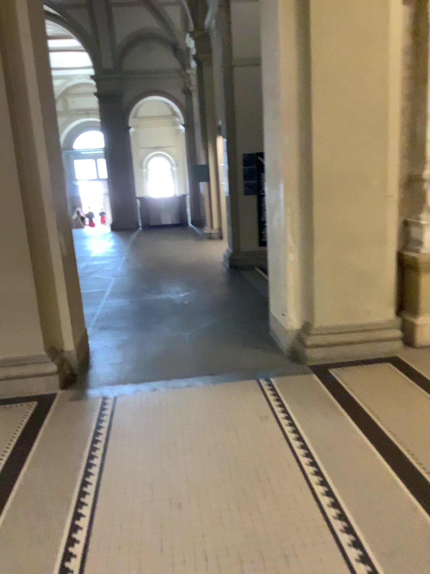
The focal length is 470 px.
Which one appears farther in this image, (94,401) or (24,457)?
(94,401)

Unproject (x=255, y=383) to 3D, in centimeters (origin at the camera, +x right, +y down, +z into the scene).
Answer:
(30, 75, 347)

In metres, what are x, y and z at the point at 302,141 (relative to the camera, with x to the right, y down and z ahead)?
(0.68, -1.07, 3.63)

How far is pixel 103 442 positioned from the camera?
281 centimetres

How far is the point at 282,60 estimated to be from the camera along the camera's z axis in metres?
3.49

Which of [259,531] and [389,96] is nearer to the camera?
[259,531]

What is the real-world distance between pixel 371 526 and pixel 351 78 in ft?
9.33

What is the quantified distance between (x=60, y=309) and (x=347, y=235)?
2.28 m

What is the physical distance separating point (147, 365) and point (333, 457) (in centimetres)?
191

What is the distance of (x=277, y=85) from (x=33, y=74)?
1.74m

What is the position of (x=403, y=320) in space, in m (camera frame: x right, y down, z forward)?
(1.57, 0.33, 3.94)

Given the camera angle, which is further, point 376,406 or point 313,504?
point 376,406

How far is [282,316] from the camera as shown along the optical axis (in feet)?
13.3

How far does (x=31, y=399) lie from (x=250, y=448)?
175cm

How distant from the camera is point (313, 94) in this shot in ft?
11.2

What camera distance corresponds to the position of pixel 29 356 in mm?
3555

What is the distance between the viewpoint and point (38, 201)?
334 cm

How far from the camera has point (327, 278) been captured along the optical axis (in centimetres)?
364

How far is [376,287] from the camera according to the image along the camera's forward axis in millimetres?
3723

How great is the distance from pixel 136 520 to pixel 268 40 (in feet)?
11.4

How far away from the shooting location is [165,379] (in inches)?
144

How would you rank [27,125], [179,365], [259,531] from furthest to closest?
[179,365]
[27,125]
[259,531]

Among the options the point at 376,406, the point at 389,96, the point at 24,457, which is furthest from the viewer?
the point at 389,96
